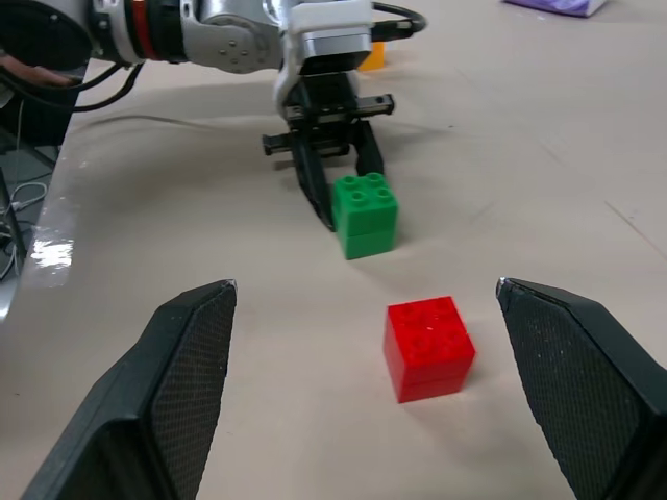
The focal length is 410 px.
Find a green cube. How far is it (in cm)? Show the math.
Pixel: (365, 200)
Endpoints: (361, 177), (368, 233)
Size in the image = √((368 − 361)² + (233 − 177)²) = 56 px
True size ≈ 3.1 cm
Depth = focal length × true size ÷ size in the image = 410 × 3.1 ÷ 56 = 22.7 cm
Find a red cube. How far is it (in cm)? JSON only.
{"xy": [429, 351], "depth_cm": 15.6}
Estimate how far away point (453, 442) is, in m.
0.171
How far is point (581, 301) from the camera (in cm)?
7.7
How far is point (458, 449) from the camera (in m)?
0.169
